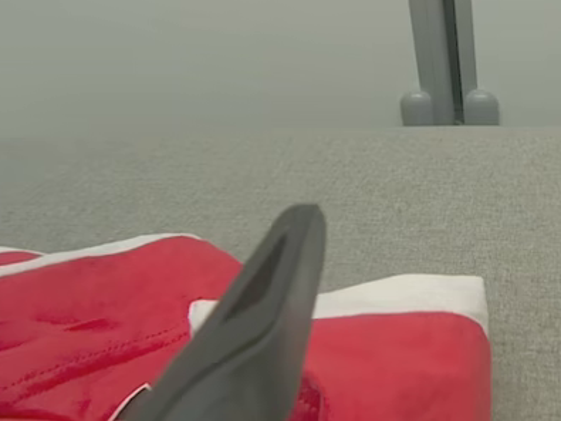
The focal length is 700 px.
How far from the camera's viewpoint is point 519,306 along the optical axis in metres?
0.289

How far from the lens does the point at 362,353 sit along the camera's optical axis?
0.210m

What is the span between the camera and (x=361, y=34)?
0.771 meters

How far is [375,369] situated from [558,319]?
0.115m

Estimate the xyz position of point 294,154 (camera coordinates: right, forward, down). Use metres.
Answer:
(0.009, 0.462, -0.036)

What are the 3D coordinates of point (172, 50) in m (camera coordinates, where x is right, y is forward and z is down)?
(-0.124, 0.867, -0.188)

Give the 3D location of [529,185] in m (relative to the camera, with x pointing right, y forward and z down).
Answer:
(0.135, 0.371, -0.013)

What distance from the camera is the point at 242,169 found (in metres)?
0.455

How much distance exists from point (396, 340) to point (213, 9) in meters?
0.663

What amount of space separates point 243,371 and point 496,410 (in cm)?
19.8

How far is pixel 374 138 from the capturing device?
459mm

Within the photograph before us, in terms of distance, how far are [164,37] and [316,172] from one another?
19.31 inches

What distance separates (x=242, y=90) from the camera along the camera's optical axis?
0.869 meters

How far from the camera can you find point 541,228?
0.331 meters

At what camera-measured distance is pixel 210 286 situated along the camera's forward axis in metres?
0.296

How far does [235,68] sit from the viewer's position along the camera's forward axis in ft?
2.798

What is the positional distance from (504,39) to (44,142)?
1.468ft
